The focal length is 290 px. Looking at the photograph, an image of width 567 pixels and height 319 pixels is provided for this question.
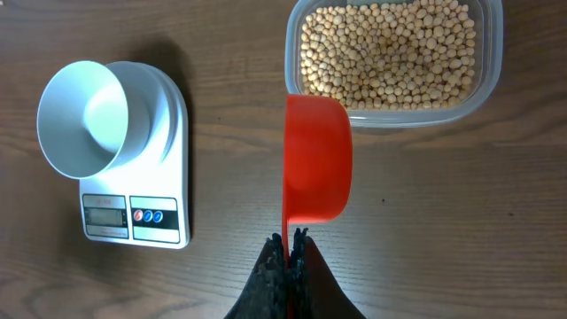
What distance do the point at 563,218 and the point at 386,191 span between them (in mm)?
148

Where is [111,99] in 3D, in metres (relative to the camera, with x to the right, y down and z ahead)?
(-0.197, -0.068, 0.332)

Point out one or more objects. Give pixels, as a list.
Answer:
- red scoop (316,159)

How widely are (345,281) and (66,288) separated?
0.386 m

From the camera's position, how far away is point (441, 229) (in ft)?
0.903

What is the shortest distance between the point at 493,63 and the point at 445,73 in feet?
0.105

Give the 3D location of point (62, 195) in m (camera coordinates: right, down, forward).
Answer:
(-0.309, 0.053, 0.404)

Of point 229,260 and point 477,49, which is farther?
point 229,260

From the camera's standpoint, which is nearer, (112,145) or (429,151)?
(429,151)

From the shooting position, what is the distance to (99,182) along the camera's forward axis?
358 millimetres

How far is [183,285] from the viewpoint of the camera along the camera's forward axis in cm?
34.9

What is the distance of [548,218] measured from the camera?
25.3 centimetres

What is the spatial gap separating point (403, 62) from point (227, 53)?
0.197 m

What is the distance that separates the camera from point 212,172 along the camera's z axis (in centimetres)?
34.1

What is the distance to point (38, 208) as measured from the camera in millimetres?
415

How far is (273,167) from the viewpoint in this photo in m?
0.321

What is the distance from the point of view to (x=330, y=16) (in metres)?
0.249

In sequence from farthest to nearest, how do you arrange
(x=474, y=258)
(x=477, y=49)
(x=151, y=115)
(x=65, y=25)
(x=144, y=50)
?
(x=65, y=25) → (x=144, y=50) → (x=151, y=115) → (x=474, y=258) → (x=477, y=49)
